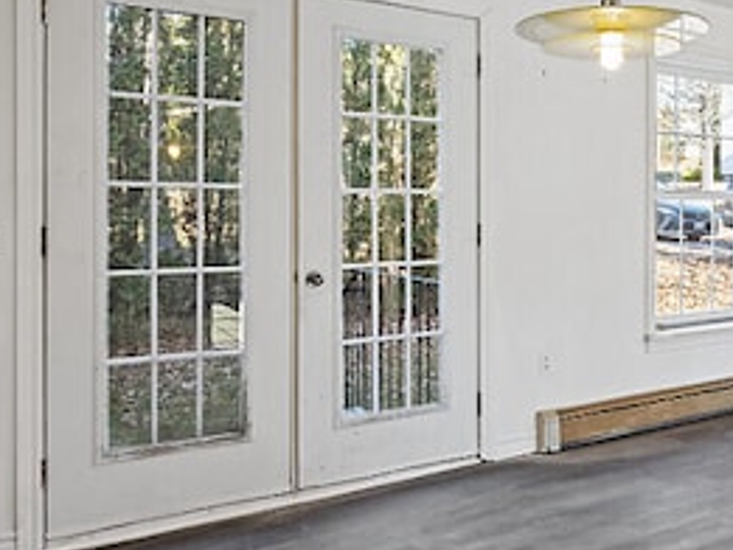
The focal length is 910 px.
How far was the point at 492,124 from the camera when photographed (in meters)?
4.40

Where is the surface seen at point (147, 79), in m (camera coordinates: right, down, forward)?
(-0.81, -0.76, 3.66)

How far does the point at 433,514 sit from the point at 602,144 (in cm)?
218

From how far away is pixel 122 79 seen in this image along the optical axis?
3.62 meters

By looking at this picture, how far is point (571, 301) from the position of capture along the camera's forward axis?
4730mm

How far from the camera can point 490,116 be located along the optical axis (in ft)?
14.4

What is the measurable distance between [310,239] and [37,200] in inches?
40.8

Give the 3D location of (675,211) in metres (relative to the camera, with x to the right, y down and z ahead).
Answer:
(1.90, -0.38, 5.31)

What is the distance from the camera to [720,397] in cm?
524

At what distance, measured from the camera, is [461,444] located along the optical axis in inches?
175

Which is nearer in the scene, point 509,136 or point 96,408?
point 96,408

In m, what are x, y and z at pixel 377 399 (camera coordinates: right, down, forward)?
(0.07, 0.56, 4.22)

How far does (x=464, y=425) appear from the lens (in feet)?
14.6

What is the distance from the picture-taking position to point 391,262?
420cm

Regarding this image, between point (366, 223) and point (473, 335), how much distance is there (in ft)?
2.61

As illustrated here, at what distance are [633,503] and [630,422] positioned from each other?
1.13m

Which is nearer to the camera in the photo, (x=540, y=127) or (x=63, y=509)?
(x=63, y=509)

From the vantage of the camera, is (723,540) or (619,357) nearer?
(723,540)

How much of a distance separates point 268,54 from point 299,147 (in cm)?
40

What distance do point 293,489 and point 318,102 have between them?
165cm

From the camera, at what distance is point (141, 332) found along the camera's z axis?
371 centimetres
